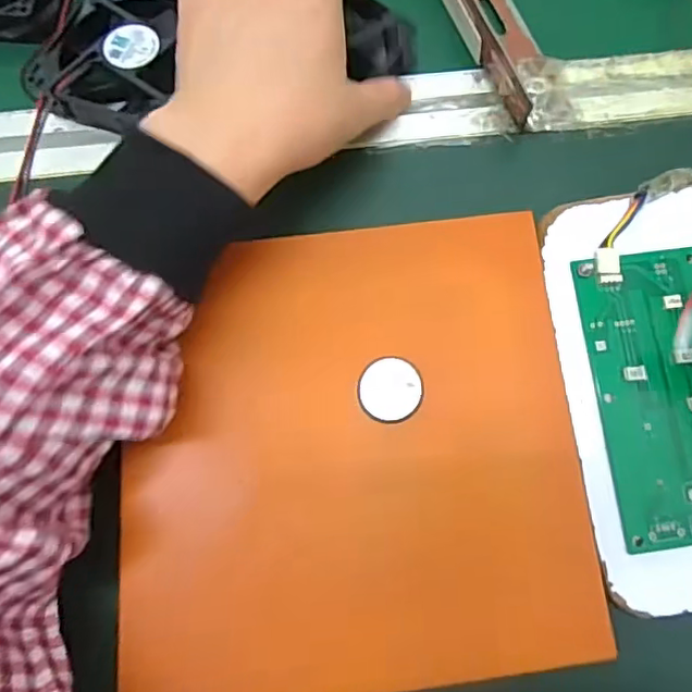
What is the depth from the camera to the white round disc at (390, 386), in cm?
29.0
